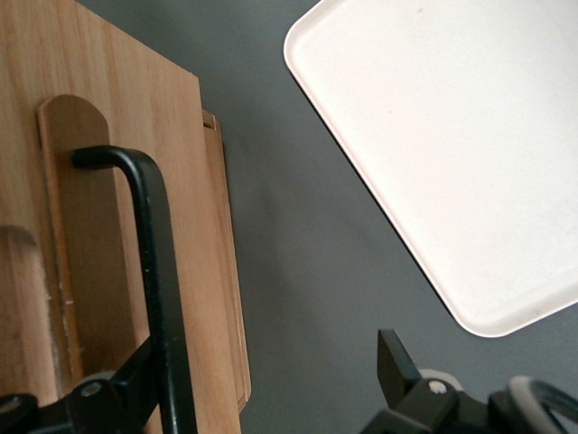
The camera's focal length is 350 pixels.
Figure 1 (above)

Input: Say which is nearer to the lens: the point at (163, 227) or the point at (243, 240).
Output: The point at (163, 227).
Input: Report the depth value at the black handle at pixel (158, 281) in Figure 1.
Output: 12.3 cm.
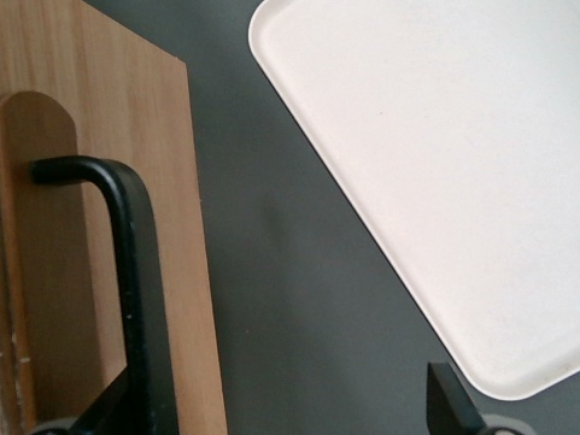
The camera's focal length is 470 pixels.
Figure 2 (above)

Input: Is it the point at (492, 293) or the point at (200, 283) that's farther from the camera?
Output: The point at (492, 293).
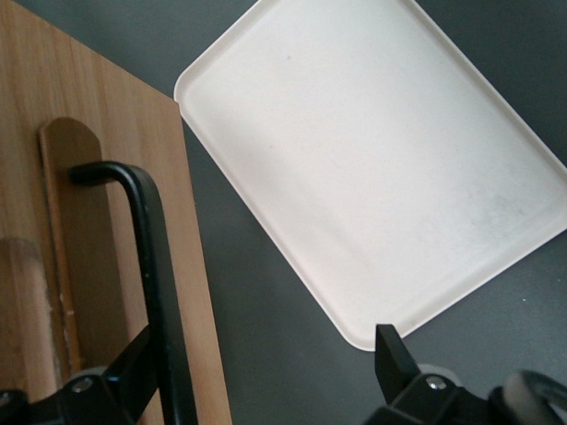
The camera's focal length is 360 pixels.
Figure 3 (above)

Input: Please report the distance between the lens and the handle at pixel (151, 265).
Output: 12.9 cm.
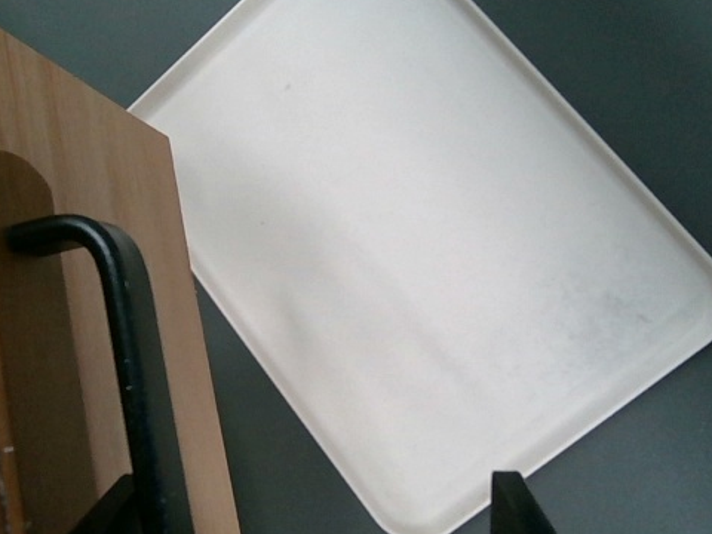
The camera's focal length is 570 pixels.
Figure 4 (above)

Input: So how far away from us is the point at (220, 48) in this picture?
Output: 43.5 cm.
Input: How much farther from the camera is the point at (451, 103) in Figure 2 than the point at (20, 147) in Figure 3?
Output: 22.6 cm.
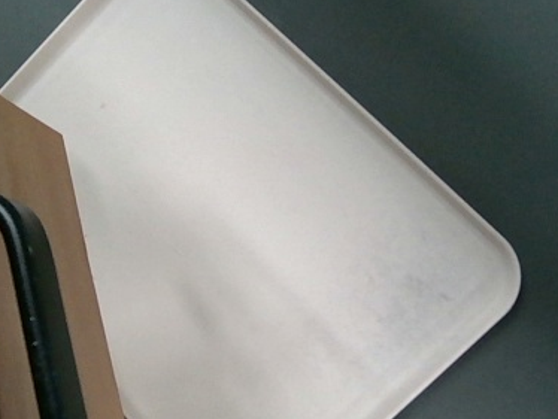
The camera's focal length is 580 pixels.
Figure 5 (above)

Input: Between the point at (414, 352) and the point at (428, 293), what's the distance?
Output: 4.1 cm.
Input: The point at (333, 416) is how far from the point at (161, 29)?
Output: 31.4 cm.
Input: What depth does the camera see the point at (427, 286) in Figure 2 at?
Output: 37.2 cm.
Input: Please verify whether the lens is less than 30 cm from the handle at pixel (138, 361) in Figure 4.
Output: Yes.
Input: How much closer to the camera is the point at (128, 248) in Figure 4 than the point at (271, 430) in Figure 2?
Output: 27.7 cm.
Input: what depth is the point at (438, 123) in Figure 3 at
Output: 35.9 cm.
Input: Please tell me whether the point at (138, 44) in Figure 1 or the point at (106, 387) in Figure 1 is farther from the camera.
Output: The point at (138, 44) in Figure 1.
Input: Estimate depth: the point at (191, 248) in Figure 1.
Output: 22.0 cm.
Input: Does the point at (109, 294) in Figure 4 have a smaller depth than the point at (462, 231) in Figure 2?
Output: Yes.
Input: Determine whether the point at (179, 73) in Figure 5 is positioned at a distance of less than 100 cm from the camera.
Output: Yes.
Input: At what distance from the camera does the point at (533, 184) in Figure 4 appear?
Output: 38.1 cm.
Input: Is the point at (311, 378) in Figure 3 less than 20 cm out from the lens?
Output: No.
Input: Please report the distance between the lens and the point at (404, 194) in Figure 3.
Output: 36.9 cm.
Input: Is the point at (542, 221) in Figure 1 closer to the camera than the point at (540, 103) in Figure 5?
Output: Yes.
